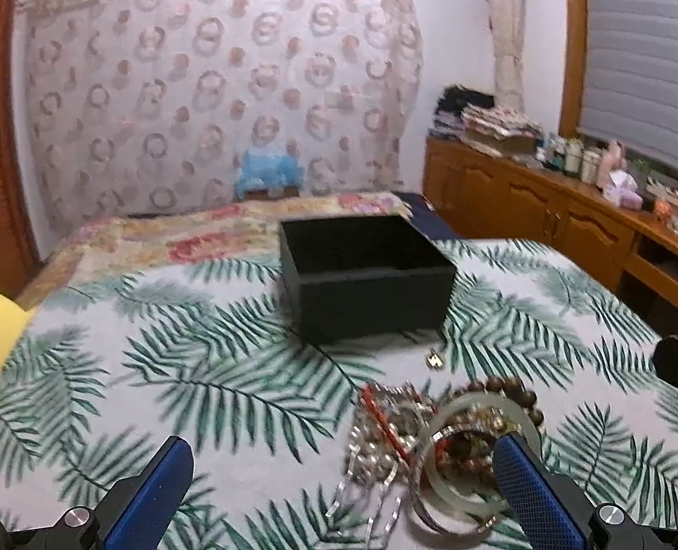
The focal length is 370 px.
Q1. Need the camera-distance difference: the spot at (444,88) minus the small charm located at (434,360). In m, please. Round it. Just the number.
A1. 1.9

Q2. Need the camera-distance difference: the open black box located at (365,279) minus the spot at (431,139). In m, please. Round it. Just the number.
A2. -1.9

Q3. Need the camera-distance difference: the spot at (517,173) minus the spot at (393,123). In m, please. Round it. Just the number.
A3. -0.6

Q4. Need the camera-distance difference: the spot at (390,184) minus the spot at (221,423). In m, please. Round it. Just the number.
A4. 2.1

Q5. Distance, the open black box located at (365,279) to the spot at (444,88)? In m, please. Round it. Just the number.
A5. 2.3

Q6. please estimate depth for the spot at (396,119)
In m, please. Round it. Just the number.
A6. 2.1

